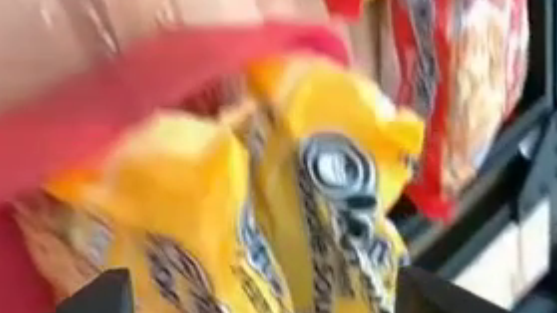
Given pixel (2, 40) and pixel (250, 18), return the one farther from the camera.

Pixel (250, 18).

Depth estimate for pixel (208, 150), please.

14.5 centimeters.

What's the depth of pixel (288, 200) in this frame?

19.5 centimeters.

Can you tell how far pixel (520, 310) is from the camera?

237.7 centimeters.

